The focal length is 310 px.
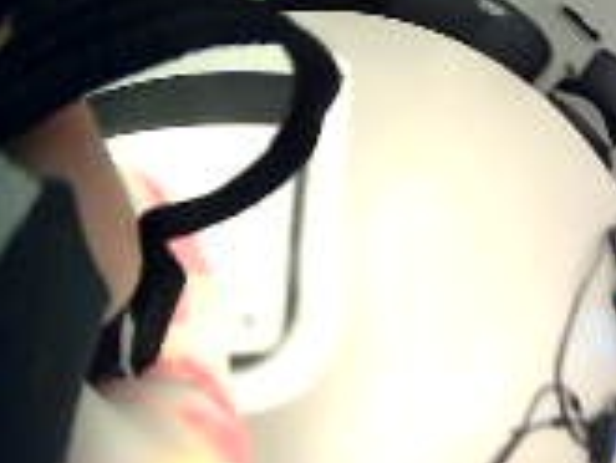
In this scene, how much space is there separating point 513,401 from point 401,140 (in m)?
0.37

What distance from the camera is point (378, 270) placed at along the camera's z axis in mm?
319

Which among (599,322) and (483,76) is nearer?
(599,322)

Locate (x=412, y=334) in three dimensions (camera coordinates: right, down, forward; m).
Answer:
(0.104, 0.104, 0.286)

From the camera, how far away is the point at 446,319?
29.5 cm

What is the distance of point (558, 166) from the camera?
410mm

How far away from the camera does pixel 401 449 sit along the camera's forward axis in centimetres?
23.0

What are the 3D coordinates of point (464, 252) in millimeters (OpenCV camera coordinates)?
(185, 21, 331)

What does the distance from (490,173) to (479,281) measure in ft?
0.58

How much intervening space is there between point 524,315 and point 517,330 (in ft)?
0.08

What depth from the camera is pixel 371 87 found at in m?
0.45

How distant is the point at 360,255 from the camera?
32.8cm

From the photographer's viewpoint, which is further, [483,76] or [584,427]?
[483,76]

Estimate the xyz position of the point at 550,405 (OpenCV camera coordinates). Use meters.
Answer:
(0.283, 0.205, 0.241)

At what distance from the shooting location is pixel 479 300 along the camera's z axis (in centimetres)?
30.4

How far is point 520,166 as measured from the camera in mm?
400

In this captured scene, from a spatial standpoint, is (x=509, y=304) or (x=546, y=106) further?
(x=546, y=106)

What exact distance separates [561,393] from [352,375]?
0.27m

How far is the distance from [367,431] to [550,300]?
0.958 ft

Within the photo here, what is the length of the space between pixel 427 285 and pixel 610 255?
0.37 metres

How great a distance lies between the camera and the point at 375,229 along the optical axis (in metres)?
0.34
